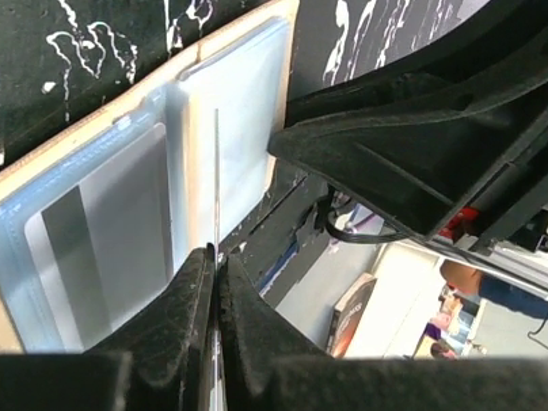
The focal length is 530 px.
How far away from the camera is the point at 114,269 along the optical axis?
0.571 ft

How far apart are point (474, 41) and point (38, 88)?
0.172 meters

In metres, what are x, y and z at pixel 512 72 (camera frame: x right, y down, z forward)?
(0.081, -0.045, 0.188)

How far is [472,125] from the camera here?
207mm

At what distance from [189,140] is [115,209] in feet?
0.113

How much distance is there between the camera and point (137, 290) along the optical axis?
19.4 cm

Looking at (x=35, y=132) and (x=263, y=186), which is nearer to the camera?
(x=35, y=132)

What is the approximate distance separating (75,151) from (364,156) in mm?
129

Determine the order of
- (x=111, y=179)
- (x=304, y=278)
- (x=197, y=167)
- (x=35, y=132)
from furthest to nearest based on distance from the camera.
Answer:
(x=304, y=278) → (x=197, y=167) → (x=111, y=179) → (x=35, y=132)

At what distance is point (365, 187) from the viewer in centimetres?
23.7

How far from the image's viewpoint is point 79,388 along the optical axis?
0.105ft

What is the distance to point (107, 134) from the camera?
144mm

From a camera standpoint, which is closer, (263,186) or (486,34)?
(486,34)

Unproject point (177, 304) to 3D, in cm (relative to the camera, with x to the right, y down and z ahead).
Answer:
(-1.9, 1.9, 10.2)

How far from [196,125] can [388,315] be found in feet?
2.545

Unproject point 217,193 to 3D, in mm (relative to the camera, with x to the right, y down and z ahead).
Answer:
(-22, -5, 205)

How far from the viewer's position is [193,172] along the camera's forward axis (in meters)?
0.184

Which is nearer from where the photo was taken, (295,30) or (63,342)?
(63,342)

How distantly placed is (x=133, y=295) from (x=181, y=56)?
87mm

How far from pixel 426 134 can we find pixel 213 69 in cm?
9.1

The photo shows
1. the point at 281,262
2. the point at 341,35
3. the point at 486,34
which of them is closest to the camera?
the point at 486,34

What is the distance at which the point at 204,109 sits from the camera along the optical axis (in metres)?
0.174

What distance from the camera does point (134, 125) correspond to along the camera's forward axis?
15.4 centimetres
